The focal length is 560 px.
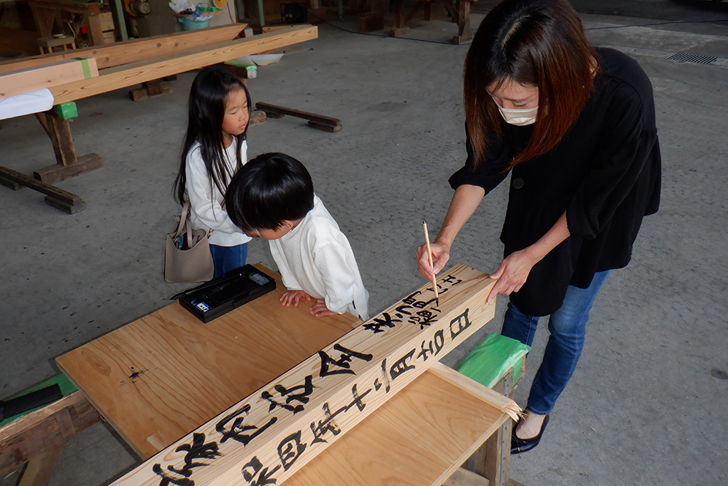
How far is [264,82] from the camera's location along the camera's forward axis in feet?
20.6

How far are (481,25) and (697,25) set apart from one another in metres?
9.14

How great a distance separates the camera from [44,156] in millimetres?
4496

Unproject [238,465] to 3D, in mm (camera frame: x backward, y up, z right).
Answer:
(-948, -378, -214)

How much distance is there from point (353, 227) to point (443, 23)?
6.83 m

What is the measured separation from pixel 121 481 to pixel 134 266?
90.7 inches

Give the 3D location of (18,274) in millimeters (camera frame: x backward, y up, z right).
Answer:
(-3010, -169, -1869)

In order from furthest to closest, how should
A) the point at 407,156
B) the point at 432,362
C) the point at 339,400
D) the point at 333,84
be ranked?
1. the point at 333,84
2. the point at 407,156
3. the point at 432,362
4. the point at 339,400

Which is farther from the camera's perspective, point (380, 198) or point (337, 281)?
point (380, 198)

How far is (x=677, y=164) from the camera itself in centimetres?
409

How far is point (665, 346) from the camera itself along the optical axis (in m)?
2.40

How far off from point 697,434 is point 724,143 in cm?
329

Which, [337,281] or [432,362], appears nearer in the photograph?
[432,362]

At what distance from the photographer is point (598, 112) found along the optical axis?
127 cm

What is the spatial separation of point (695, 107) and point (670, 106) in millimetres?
212

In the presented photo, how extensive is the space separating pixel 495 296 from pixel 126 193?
3186 millimetres

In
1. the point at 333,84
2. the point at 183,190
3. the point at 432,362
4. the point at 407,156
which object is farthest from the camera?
the point at 333,84

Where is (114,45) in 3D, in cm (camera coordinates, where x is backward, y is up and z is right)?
(-455, 162, -204)

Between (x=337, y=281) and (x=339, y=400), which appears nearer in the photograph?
(x=339, y=400)

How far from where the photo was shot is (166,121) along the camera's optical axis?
5.16 m

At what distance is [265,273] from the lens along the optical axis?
1712 millimetres

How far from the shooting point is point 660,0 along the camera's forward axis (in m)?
10.9

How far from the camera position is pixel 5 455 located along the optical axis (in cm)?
117
